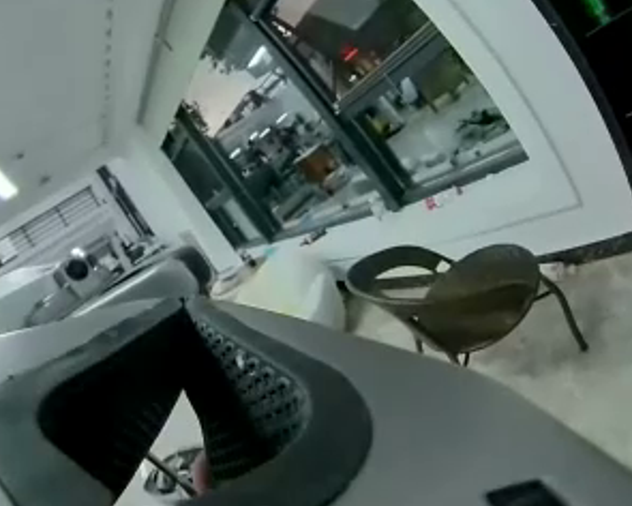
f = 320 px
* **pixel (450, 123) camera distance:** 66.1 inches
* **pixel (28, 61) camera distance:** 60.2 inches
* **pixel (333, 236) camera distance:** 98.4 inches
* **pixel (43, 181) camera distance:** 134.5 inches
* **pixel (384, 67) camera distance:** 58.5 inches
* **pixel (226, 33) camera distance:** 73.4 inches
